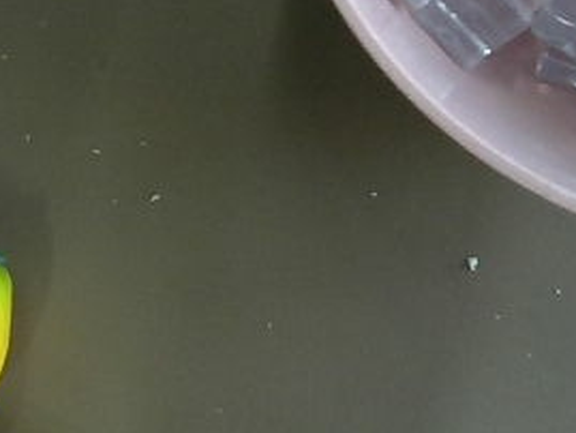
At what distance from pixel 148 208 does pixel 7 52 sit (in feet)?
0.223

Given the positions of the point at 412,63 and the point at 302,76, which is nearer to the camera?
the point at 412,63

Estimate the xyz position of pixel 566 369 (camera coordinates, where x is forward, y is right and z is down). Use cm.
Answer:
(29.2, 8.1, 4.4)

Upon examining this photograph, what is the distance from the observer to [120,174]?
1.029 ft

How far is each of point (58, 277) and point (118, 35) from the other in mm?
80

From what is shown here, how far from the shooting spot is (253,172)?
305 mm

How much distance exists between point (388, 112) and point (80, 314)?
4.62 inches

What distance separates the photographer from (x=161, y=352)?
318 mm

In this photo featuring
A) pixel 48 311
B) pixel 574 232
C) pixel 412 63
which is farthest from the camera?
pixel 48 311

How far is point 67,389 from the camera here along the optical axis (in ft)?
1.071

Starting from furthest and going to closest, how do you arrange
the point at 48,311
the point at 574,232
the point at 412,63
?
1. the point at 48,311
2. the point at 574,232
3. the point at 412,63

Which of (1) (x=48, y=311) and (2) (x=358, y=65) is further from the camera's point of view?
(1) (x=48, y=311)

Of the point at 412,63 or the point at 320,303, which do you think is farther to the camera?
the point at 320,303

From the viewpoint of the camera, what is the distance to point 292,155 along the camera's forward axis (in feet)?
0.989

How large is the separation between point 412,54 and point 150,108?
0.124 m

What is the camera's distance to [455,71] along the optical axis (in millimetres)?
222

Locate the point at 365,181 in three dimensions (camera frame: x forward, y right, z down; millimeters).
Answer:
(298, 23, -11)

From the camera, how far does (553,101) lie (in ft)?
0.799

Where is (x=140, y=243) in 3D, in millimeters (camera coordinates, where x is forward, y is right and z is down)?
(315, -46, 8)

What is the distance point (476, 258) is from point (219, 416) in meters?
0.094

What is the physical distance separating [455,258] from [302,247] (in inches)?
1.81

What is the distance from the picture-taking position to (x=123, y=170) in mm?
313

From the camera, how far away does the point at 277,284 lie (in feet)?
1.009
